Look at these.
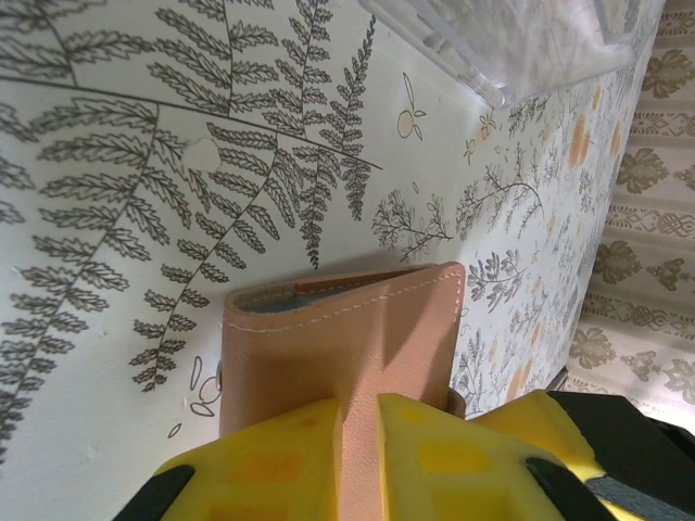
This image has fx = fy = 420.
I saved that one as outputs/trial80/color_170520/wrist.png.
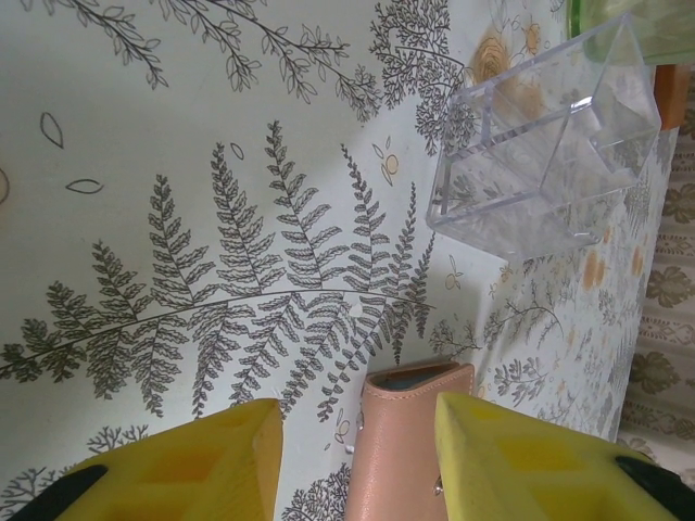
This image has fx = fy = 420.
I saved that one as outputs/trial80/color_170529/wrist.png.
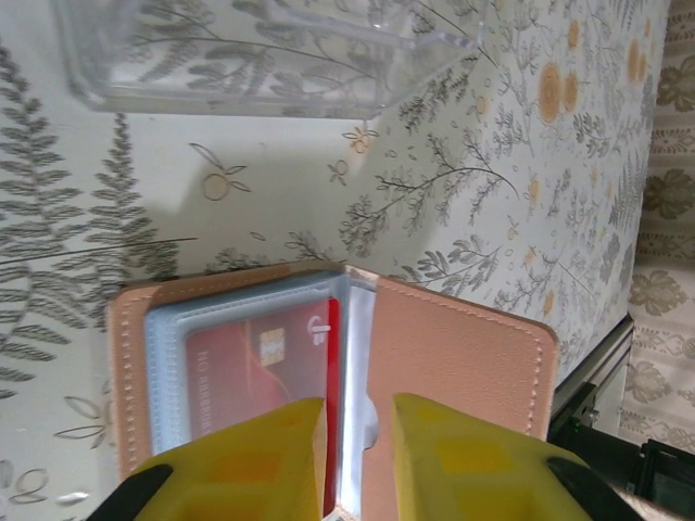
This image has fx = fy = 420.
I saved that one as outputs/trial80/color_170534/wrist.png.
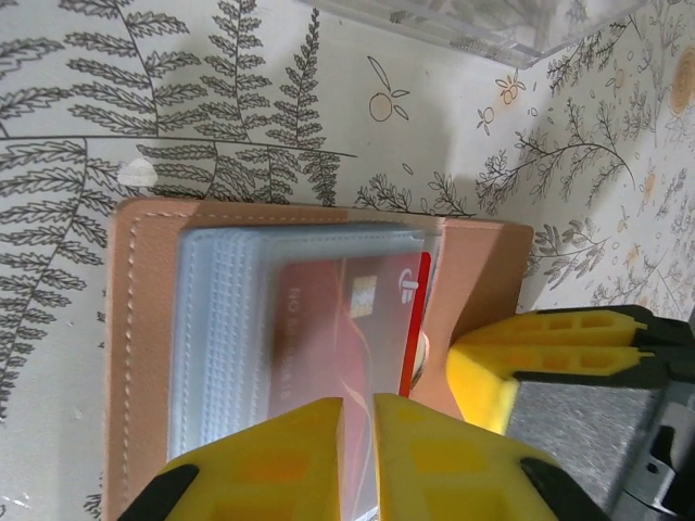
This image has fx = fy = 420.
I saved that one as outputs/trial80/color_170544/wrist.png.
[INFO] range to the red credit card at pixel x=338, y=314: 9.7 centimeters
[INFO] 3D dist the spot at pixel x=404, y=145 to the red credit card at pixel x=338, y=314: 6.2 centimeters
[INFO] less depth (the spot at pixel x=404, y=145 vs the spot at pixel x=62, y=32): The spot at pixel x=62, y=32
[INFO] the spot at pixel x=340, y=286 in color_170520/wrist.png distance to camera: 11.1 centimeters
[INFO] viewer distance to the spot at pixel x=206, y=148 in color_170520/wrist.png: 7.3 centimeters
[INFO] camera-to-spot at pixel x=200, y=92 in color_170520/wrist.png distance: 7.0 centimeters
